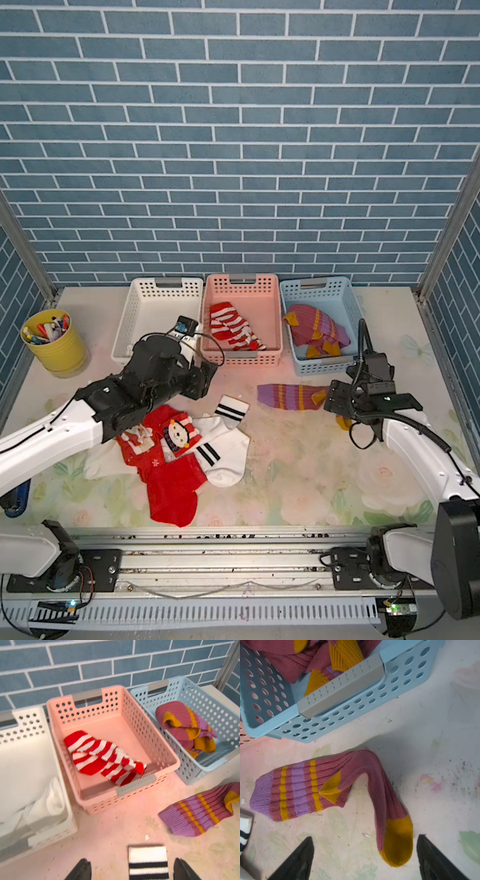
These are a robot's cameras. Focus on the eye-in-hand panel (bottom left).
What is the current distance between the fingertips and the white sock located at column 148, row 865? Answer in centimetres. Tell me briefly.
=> My estimate: 21.1 centimeters.
